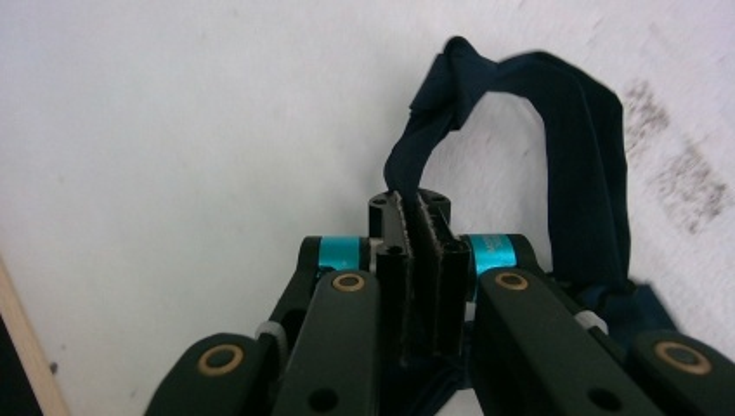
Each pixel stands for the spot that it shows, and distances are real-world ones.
Report the point-to-point distance between the spot at [611, 279] and the spot at [110, 117].
About 17.6 centimeters apart.
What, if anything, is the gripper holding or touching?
It is holding a strip of dark navy fabric.
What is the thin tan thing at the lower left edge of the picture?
It is a light tan strip that looks like a wooden edge.
Let me check the distance from the spot at [396, 19] to the spot at [19, 210].
The distance is about 15.6 centimeters.
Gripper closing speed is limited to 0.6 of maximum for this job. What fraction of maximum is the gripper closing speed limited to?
0.6 of maximum
Compute the norm of the vector from the spot at [340, 35] to the dark navy fabric strap at [553, 148].
I'd say 8.7 centimeters.
Distance of the dark navy fabric strap at [553, 148] from camera < 20 centimeters?
Yes.
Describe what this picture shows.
A black robot gripper with bright blue parts is closed on a strip of dark navy fabric above a pale surface with some dark smudges.
